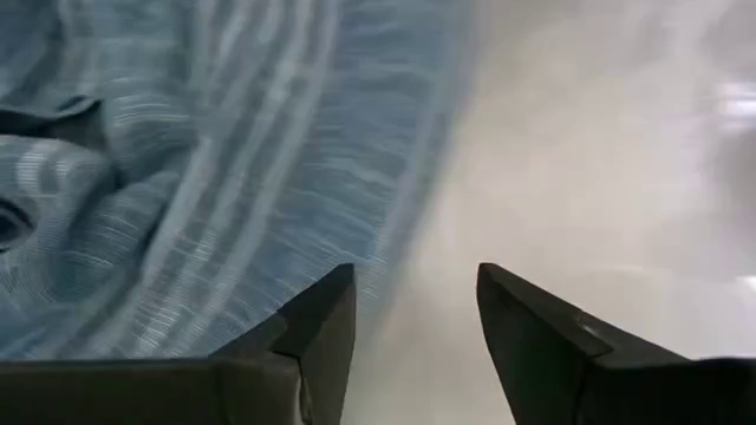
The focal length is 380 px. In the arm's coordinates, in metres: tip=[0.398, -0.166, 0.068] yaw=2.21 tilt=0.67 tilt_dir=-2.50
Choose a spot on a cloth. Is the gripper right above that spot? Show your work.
Cloth: at (225, 125)
Where the gripper would land: (405, 305)
Error right in the picture: about -0.080 m
Error up in the picture: about 0.077 m
Picture right, in the arm's axes = (cos(yaw), sin(yaw)) = (cos(2.21), sin(2.21)) = (-0.597, 0.803)
Picture up, in the arm's axes = (-sin(yaw), cos(yaw)) = (-0.803, -0.597)
Move = error right * picture right + error up * picture up = -0.080 * (-0.597, 0.803) + 0.077 * (-0.803, -0.597) = (-0.014, -0.110) m
Target = tip + move = (0.398, -0.166) + (-0.014, -0.110) = (0.384, -0.276) m
Length of the move = sqrt((-0.014)^2 + (-0.110)^2) = 0.111 m
Lined up (within 0.02 m)? 0.111 >= 0.02, so no
